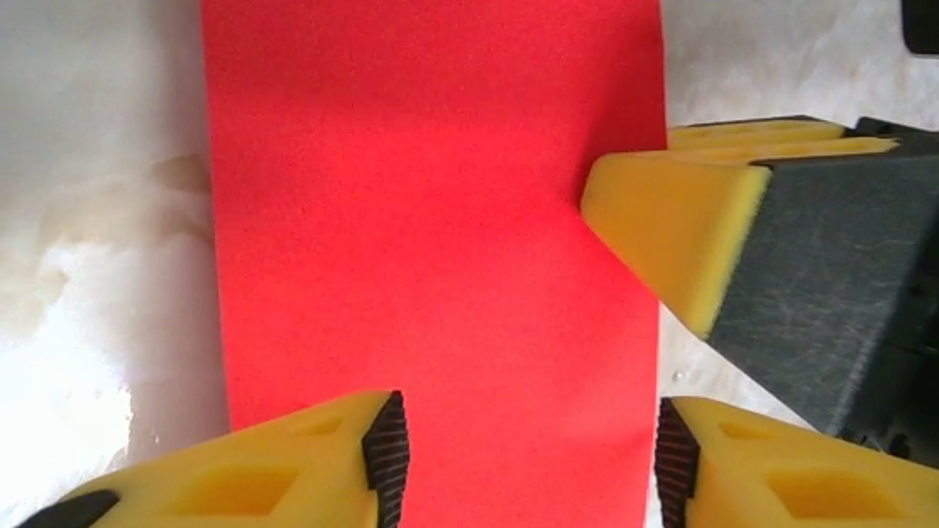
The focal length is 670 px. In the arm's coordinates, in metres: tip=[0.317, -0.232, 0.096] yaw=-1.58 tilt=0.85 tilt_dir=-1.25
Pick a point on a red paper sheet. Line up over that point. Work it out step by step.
Red paper sheet: pixel (430, 4)
Going straight down, the gripper lands at: (305, 304)
Gap right in the image ≈ 0.027 m
Gap up in the image ≈ 0.060 m
Image right, in the arm's axes = (cos(yaw), sin(yaw)) = (cos(-1.58), sin(-1.58)) = (-0.009, -1.000)
Image up, in the arm's axes = (-sin(yaw), cos(yaw)) = (1.000, -0.009)
Move = gap right * image right + gap up * image up = 0.027 * (-0.009, -1.000) + 0.060 * (1.000, -0.009) = (0.060, -0.028) m
Goal = tip + move = (0.317, -0.232) + (0.060, -0.028) = (0.377, -0.260) m
Distance to move = sqrt(0.060^2 + (-0.028)^2) = 0.066 m
Lined up to begin with (within 0.02 m)? 0.066 >= 0.02, so no
